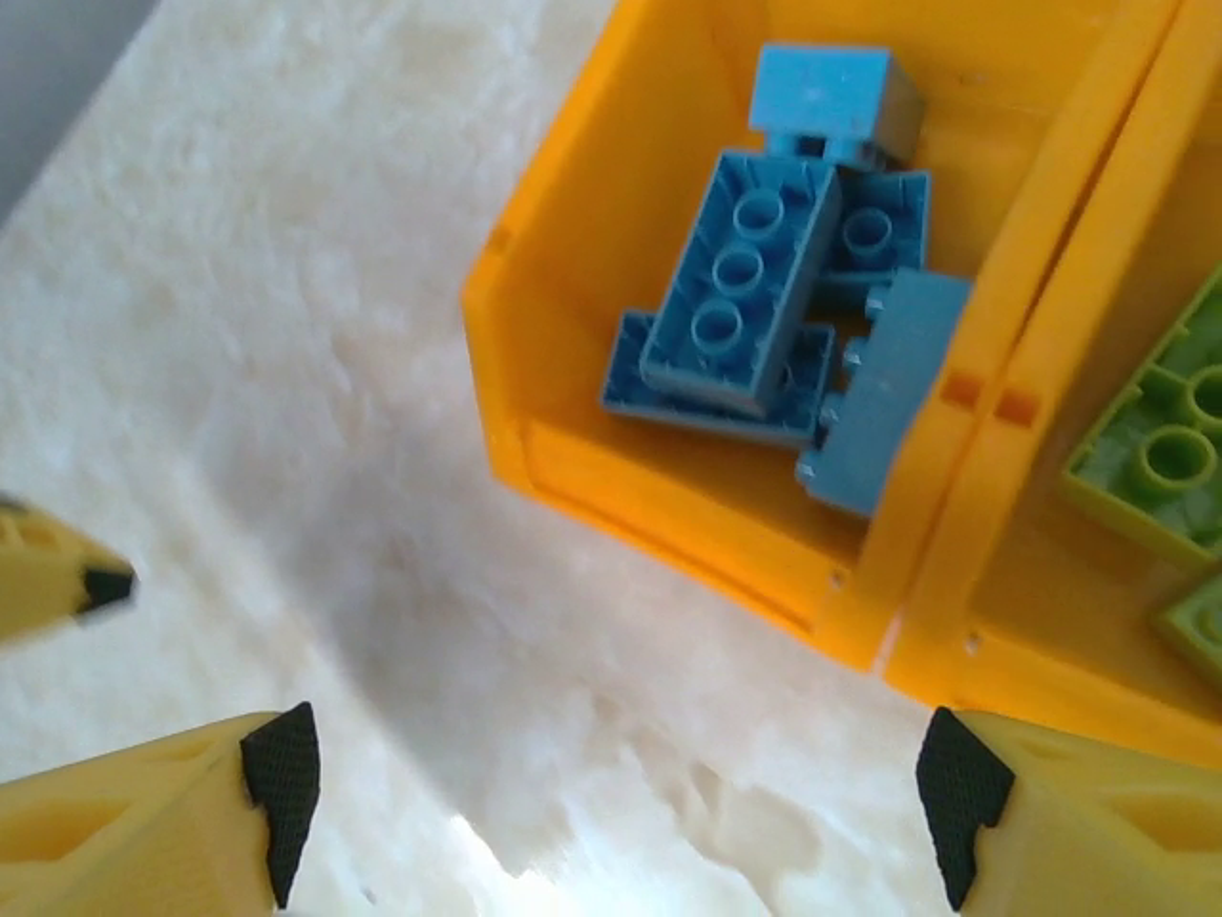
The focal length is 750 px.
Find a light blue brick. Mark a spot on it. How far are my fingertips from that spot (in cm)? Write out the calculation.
Where the fingertips would meet: pixel (616, 750), depth ≈ 9.3 cm
Light blue brick: pixel (833, 104), depth ≈ 18.1 cm
Forward = object depth - fingertip depth = 18.1 - 9.3 = 8.8 cm
Right of the fingertips ≈ 5.3 cm
Down from the fingertips ≈ -12.3 cm
Straight-line distance = sqrt(forward^2 + right^2 + down^2) = sqrt(8.8^2 + 5.3^2 + (-12.3)^2) = 16.0 cm
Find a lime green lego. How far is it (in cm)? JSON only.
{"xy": [1142, 472], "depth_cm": 15.9}
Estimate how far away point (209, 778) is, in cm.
7.2
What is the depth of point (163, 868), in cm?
6.5
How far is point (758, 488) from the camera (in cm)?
22.2
